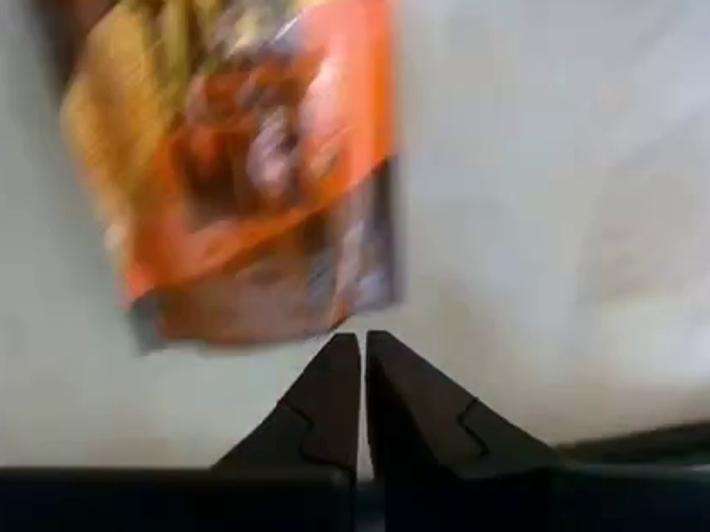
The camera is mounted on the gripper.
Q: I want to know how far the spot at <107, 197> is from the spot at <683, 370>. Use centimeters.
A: 21.0 cm
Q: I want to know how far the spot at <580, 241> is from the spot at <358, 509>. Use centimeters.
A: 11.9 cm
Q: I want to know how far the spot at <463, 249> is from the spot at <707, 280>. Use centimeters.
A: 9.2 cm
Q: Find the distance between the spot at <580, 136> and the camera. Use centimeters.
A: 15.7 cm
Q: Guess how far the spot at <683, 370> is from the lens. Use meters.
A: 0.216 m
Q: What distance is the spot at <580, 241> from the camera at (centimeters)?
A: 17.5 cm
